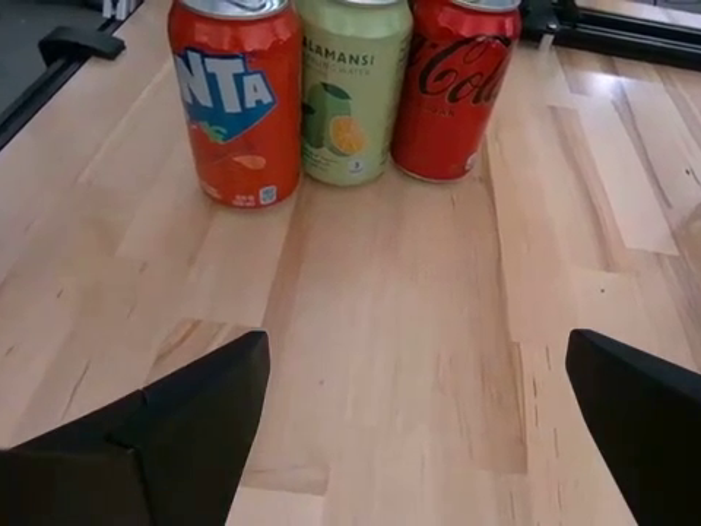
(1) How would the gripper need to translate, in its own coordinates, for its tips to touch the red cola can located at (465,35)? [cm] Round it.
Solution: The gripper-frame move from the fingertips to the red cola can located at (465,35) is 4 cm to the right, 8 cm up and 19 cm forward.
(2) sideways and vertical correction to aim the gripper at the green can located at (358,29)? [cm] Round it.
Solution: The planar move that aligns the end effector with the green can located at (358,29) is 2 cm to the left and 8 cm up.
(3) I need to line up with the orange Fanta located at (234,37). How far sideways? [cm] Round it.
Solution: Measured sideways from the fingers, the position of the orange Fanta is 8 cm to the left.
(4) How far ahead of the fingertips is the orange Fanta, measured along the gripper's pointing direction? [cm] Round it.
Solution: In the gripper's forward direction, the gap from the tips to the orange Fanta measures 15 cm.
(5) What is the depth gap between the gripper fingertips and the green can located at (358,29), along the approach direction only? [cm] Round it.
Solution: The along-axis distance from the fingertips to the green can located at (358,29) works out to 18 cm.
